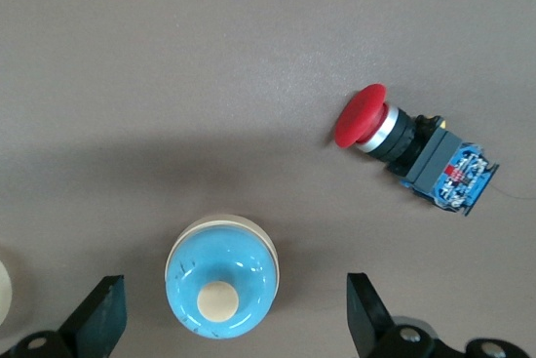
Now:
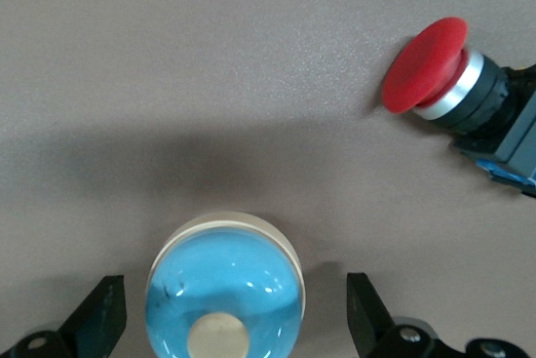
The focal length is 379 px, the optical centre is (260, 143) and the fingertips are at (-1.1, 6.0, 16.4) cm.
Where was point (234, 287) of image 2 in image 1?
[229, 265]
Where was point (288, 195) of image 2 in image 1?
[268, 203]
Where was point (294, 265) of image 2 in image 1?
[272, 253]
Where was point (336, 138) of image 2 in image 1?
[303, 162]
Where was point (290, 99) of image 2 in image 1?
[271, 134]
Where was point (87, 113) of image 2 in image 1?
[122, 132]
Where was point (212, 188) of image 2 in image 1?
[214, 196]
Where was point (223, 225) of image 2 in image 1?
[222, 224]
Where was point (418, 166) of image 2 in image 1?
[362, 183]
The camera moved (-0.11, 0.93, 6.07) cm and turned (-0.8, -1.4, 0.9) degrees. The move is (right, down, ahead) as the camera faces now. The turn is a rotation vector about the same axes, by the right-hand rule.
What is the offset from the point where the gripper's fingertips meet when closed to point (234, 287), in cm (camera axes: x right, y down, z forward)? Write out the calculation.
In image 1: (229, 265)
Lens distortion: small
With the camera's turn undone = (229, 265) rotated by (0.8, 1.4, -0.9) degrees = (240, 259)
Disparity in y = 259 − 287 = -28 px
Pixels from centre = 259 − 143 = 116 px
Depth = (focal length × move down − pixels from centre × move ahead) ÷ disparity = (379 × 0.93 − 116 × 6.07) ÷ (-28) = (352.47 − 704.12) ÷ (-28) = -351.65 ÷ (-28) = 12.6 cm
Right of the camera = (x − centre x) × depth ÷ focal length = (234 − 260) × 12.6 ÷ 379 = -0.9 cm
Down from the camera = (y − centre y) × depth ÷ focal length = (287 − 143) × 12.6 ÷ 379 = 4.8 cm
From the fingertips = (right, down, depth) − fingertips = (-0.9, 4.8, 12.6) − (-1.1, 6.0, 16.4) = (0.2, -1.2, -3.8) cm
Between the fingers? maybe
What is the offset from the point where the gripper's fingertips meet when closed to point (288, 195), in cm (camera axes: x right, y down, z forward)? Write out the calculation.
In image 1: (268, 203)
Lens distortion: small
With the camera's turn undone = (268, 203) rotated by (0.8, 1.4, -0.9) degrees = (278, 197)
Disparity in x = 278 − 288 = -10 px
Pixels from centre = 278 − 260 = 18 px
Depth = (focal length × move right − pixels from centre × move ahead) ÷ disparity = (379 × (-0.11) − 18 × 6.07) ÷ (-10) = (-41.69 − 109.26) ÷ (-10) = -150.95 ÷ (-10) = 15.1 cm
Right of the camera = (x − centre x) × depth ÷ focal length = (288 − 260) × 15.1 ÷ 379 = 1.1 cm
Down from the camera = (y − centre y) × depth ÷ focal length = (195 − 143) × 15.1 ÷ 379 = 2.1 cm
From the fingertips = (right, down, depth) − fingertips = (1.1, 2.1, 15.1) − (-1.1, 6.0, 16.4) = (2.2, -3.9, -1.3) cm
Between the fingers? no
